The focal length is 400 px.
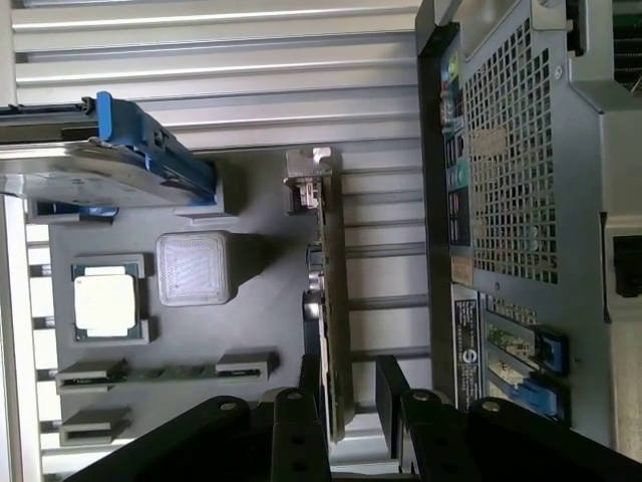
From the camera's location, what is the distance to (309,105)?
0.294 metres

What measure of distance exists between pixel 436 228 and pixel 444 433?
20.0 centimetres

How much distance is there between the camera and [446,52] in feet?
0.853

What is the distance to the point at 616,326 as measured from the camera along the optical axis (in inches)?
4.94

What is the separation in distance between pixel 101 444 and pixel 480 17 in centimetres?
35.5

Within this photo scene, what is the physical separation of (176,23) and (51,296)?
224 millimetres

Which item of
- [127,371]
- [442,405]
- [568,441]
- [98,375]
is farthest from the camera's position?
[127,371]

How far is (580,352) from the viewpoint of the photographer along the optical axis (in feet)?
0.459

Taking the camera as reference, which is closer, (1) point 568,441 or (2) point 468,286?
(1) point 568,441

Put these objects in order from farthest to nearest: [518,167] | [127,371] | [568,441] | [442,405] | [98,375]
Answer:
[127,371], [98,375], [518,167], [442,405], [568,441]

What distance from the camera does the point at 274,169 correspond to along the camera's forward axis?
0.944 ft

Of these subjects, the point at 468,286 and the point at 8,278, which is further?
the point at 8,278

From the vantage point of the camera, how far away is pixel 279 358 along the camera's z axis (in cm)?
29.1

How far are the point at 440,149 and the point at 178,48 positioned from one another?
206mm

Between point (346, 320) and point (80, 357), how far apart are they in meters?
0.198

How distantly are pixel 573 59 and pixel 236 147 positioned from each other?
0.716 feet

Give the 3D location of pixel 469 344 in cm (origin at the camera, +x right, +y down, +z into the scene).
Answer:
(10.5, 7.0, 27.8)

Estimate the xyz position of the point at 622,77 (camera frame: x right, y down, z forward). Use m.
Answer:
(0.208, -0.116, 0.271)

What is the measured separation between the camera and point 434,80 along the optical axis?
10.66 inches

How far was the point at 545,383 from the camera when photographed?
159 mm

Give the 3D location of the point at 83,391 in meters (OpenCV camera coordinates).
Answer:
(-0.162, 0.099, 0.267)

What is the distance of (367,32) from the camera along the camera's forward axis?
292 mm

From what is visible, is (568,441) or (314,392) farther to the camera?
(314,392)
